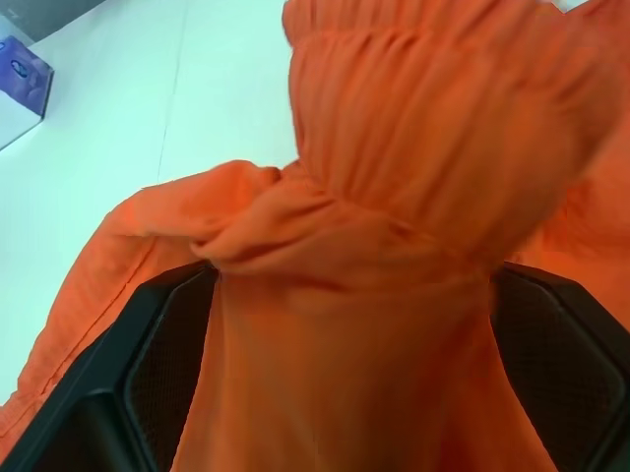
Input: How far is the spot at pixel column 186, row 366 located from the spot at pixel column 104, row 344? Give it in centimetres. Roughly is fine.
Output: 2
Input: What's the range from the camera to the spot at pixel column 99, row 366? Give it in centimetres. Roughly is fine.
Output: 6
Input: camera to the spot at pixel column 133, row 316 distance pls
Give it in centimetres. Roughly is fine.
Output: 7
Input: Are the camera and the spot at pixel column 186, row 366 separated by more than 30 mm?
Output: yep
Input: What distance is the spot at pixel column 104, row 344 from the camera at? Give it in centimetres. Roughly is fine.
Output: 6
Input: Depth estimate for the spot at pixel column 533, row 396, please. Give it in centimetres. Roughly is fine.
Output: 8
